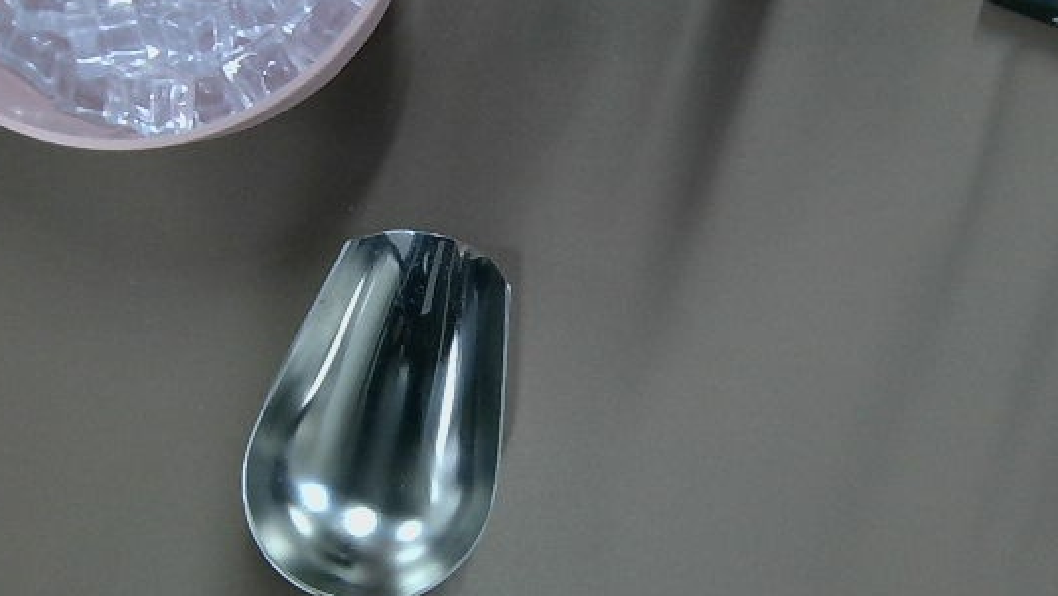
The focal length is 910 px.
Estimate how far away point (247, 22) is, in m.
0.331
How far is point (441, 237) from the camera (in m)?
0.381
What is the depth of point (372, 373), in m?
0.364
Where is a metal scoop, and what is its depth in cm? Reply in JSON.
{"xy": [372, 460], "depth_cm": 36.5}
